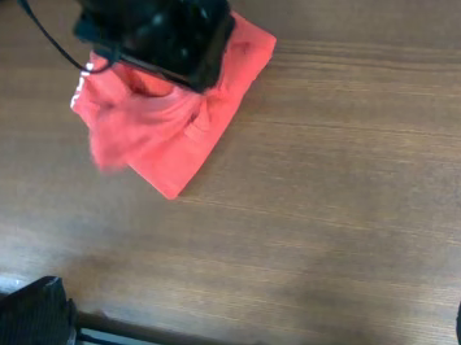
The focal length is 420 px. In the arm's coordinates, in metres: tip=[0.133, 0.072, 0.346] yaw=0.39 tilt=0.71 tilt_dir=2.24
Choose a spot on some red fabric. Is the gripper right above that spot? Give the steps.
Red fabric: pixel (157, 123)
Going straight down, the gripper lands at: (345, 265)
Offset right in the picture ≈ -0.197 m
Offset up in the picture ≈ 0.151 m
Picture right, in the arm's axes = (cos(yaw), sin(yaw)) = (cos(0.39), sin(0.39)) = (0.925, 0.380)
Picture up, in the arm's axes = (-sin(yaw), cos(yaw)) = (-0.380, 0.925)
Move = offset right * picture right + offset up * picture up = -0.197 * (0.925, 0.380) + 0.151 * (-0.380, 0.925) = (-0.240, 0.065) m
Target = tip + move = (0.133, 0.072) + (-0.240, 0.065) = (-0.107, 0.137) m
Length of the move = sqrt((-0.240)^2 + 0.065^2) = 0.249 m
Lined up (within 0.02 m)? 0.249 >= 0.02, so no
